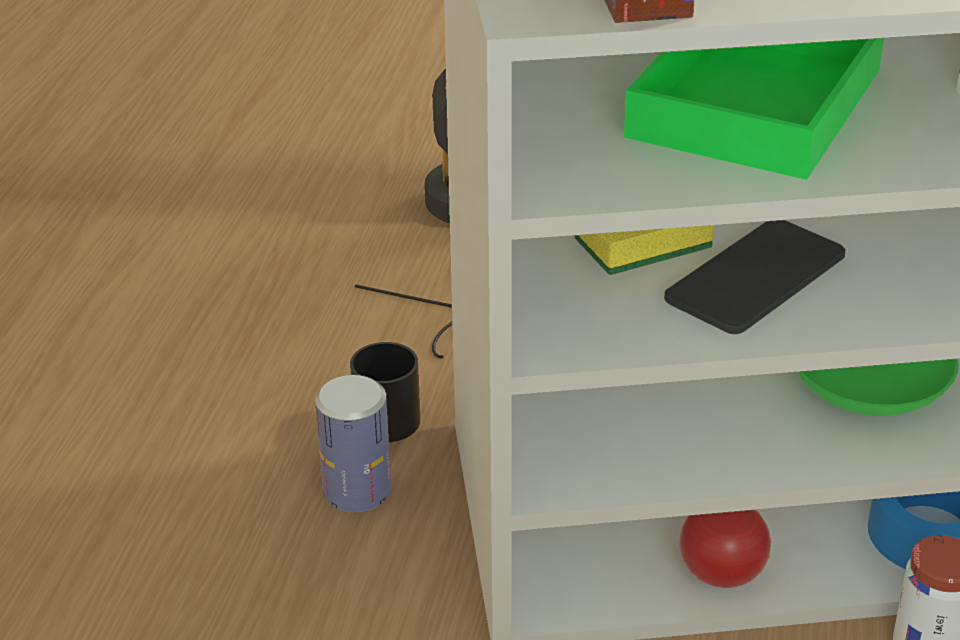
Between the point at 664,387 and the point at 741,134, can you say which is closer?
the point at 741,134

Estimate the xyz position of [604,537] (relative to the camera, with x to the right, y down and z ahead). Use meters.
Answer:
(0.115, 0.201, 1.532)

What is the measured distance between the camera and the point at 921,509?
1.56 m

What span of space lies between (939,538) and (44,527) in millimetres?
821

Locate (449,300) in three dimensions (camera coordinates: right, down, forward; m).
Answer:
(-0.034, -0.022, 1.874)

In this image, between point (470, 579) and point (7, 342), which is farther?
point (7, 342)

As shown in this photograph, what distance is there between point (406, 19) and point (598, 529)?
1148 millimetres

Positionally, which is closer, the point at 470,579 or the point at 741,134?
the point at 741,134

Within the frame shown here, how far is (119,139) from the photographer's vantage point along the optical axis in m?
2.18

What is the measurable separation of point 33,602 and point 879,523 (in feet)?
2.52

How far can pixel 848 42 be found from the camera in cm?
135.7

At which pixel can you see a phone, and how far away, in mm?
[754, 275], 1360 mm

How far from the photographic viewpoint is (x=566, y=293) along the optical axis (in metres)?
1.36

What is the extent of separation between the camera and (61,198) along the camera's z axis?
81.23 inches

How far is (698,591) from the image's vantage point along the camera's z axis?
1.47 metres

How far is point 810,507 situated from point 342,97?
0.99 metres

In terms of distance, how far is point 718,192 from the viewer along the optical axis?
121.0 centimetres

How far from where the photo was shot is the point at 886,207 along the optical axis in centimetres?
121.4
